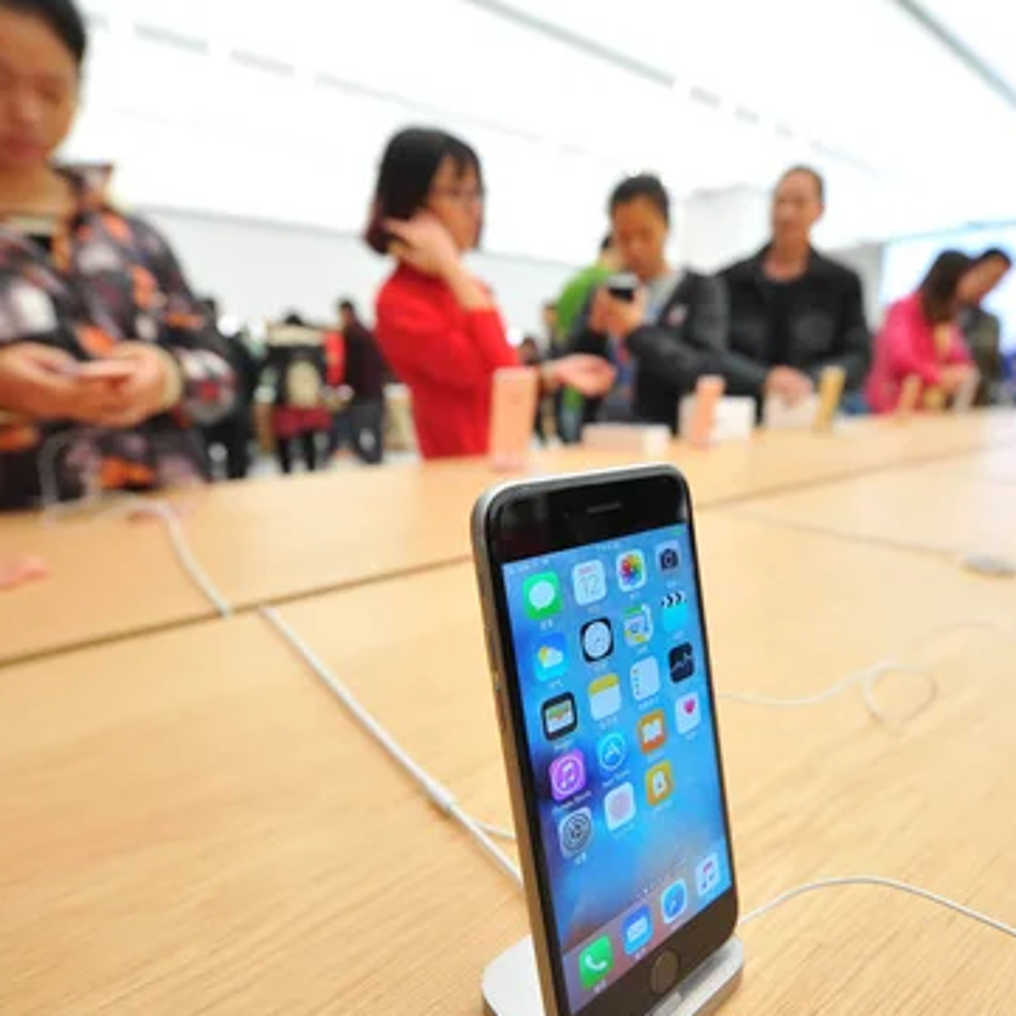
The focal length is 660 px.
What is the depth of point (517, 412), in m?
1.123
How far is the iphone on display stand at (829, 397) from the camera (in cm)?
188.3
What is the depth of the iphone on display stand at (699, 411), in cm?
152.1
